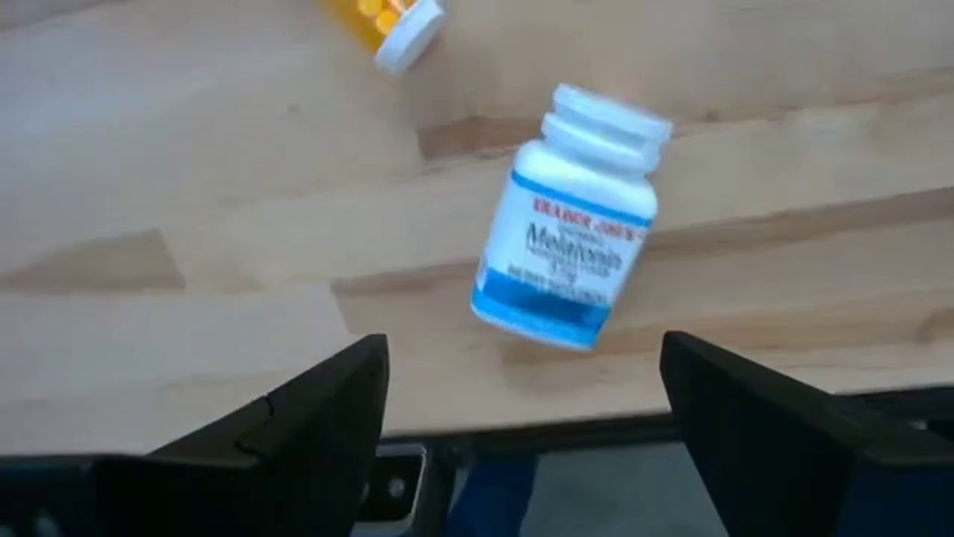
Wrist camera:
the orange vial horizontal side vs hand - left
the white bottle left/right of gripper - right
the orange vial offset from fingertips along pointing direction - 7 cm
